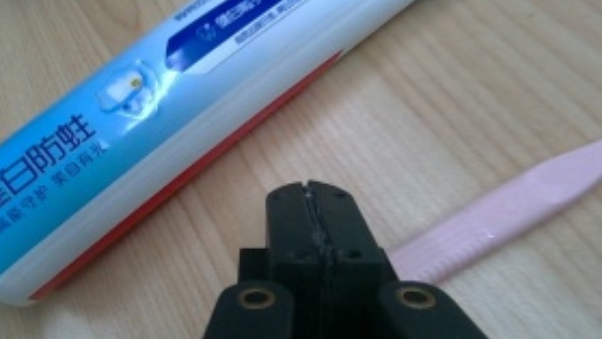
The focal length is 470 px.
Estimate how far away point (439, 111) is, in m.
0.135
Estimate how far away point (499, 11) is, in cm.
14.5
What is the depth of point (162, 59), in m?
0.119
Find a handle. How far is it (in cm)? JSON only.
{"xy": [553, 188], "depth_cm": 12.0}
